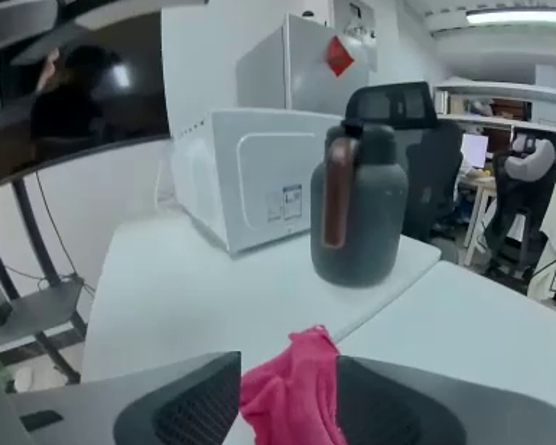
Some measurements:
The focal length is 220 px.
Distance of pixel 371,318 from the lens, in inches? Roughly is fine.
Roughly 9in from the viewpoint.
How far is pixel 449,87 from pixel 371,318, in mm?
Looks like 3366mm.
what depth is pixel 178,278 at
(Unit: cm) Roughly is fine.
35cm.
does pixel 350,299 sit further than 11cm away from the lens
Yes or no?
yes
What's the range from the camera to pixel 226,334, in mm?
Roughly 226mm.
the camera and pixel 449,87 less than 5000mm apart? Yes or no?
yes
